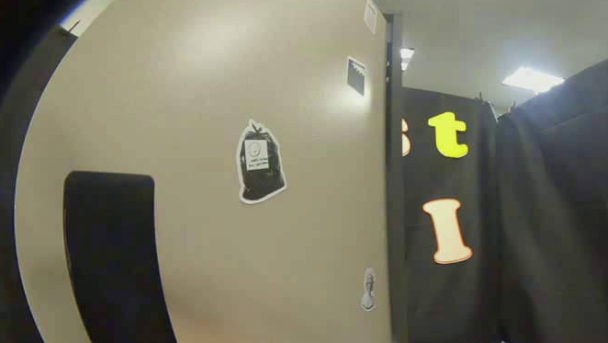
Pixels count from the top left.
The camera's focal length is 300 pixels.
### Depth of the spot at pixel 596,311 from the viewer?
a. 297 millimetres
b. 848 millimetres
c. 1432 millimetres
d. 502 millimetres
d

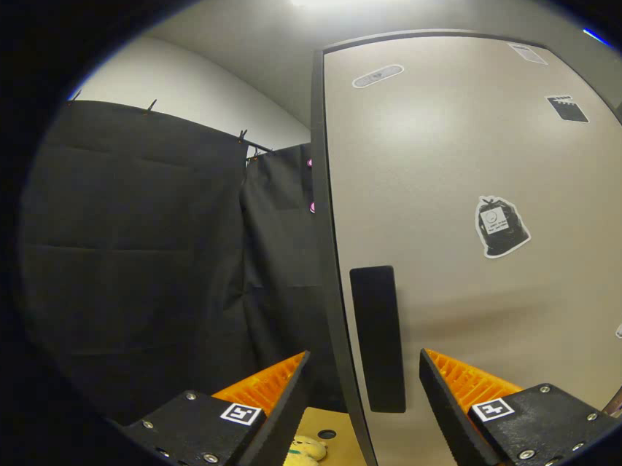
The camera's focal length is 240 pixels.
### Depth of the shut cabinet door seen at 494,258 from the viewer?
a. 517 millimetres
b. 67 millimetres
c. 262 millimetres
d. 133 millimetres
d

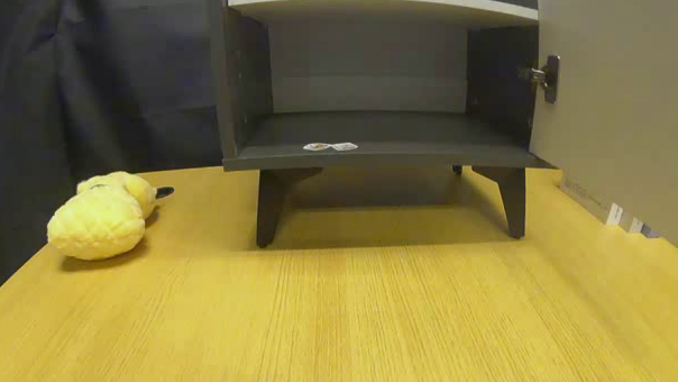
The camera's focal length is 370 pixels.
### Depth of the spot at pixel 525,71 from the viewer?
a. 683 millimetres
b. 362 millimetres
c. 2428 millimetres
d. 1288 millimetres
b

